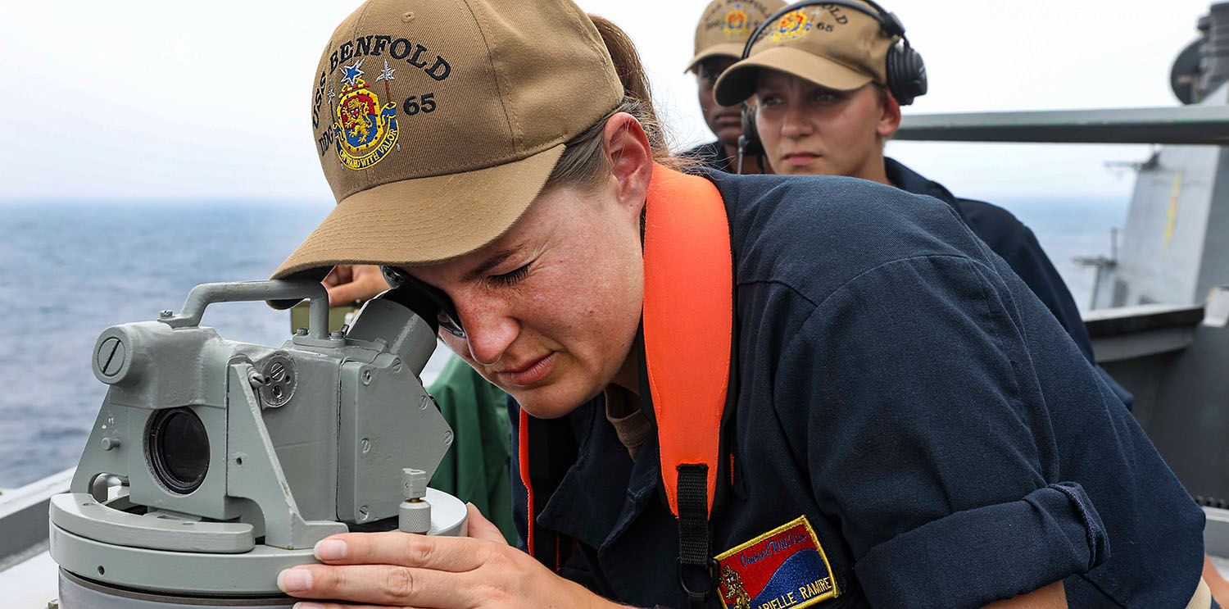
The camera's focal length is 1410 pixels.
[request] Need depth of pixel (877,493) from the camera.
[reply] 70.5 centimeters.
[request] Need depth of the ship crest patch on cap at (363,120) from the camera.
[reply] 74.2 centimeters.
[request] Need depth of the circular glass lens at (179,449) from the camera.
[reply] 69.8 centimeters.
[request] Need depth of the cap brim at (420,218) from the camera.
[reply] 72.1 centimeters.
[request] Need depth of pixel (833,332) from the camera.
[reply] 72.0 centimeters.
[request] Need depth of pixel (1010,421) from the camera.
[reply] 69.9 centimeters.
